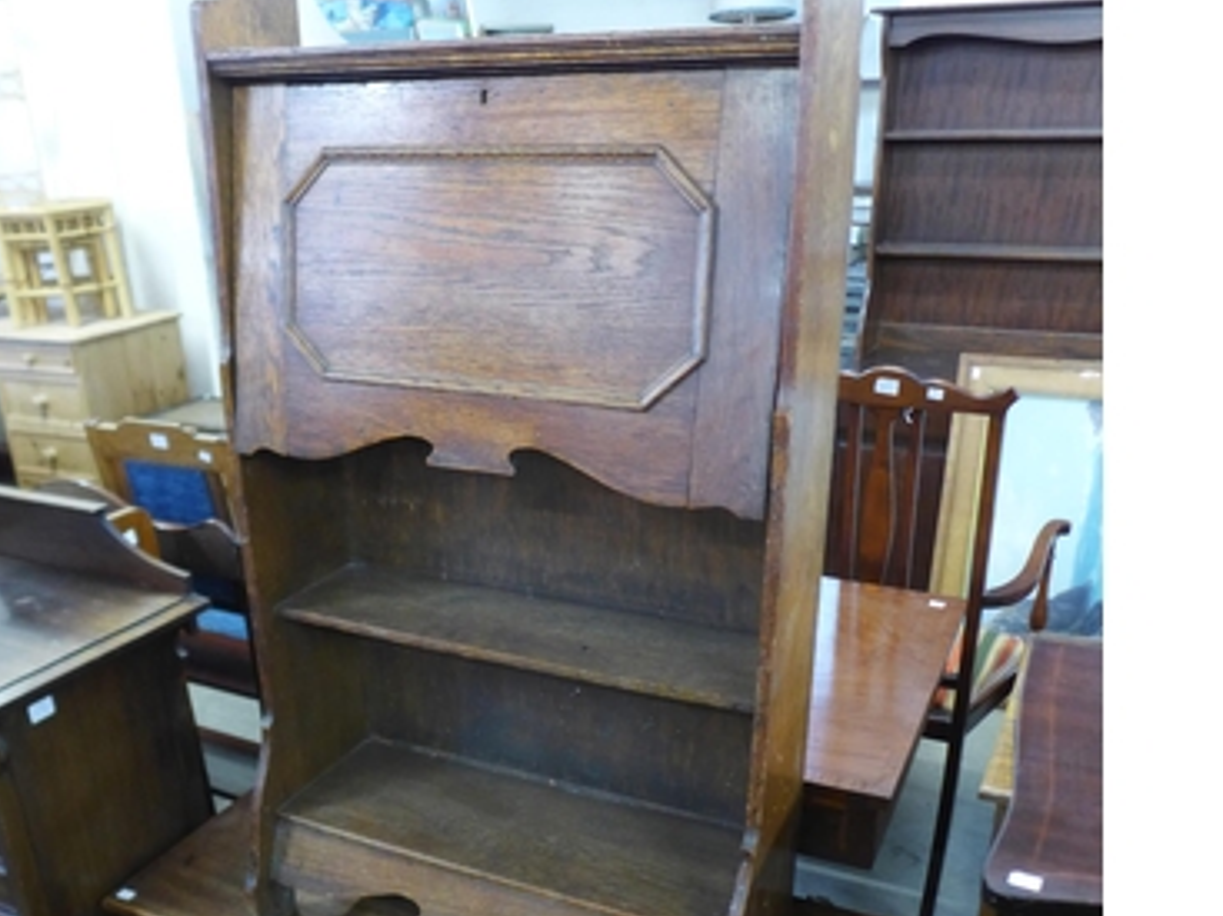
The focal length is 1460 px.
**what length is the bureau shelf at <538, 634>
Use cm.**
approximately 54 centimetres

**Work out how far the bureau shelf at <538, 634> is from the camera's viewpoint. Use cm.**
approximately 166 centimetres

